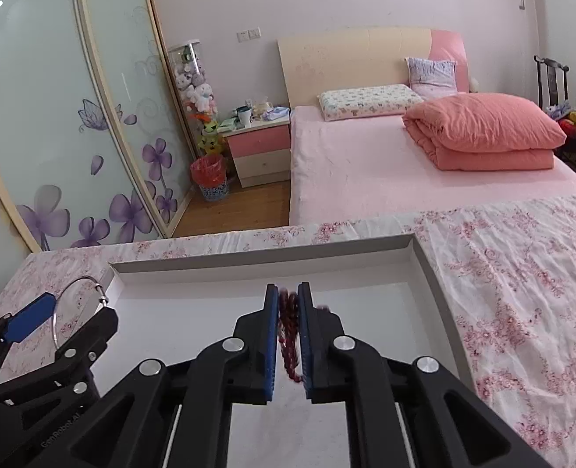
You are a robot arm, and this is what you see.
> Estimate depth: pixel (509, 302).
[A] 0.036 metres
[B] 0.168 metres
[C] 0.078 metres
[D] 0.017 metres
B
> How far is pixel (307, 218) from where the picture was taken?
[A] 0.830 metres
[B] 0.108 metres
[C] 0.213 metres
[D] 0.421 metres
A
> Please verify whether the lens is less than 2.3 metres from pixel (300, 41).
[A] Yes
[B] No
A
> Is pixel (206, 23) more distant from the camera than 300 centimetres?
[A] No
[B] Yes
A
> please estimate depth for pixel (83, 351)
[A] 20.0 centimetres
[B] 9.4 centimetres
B
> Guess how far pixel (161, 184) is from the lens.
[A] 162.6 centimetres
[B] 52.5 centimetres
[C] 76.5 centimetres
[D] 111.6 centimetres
A
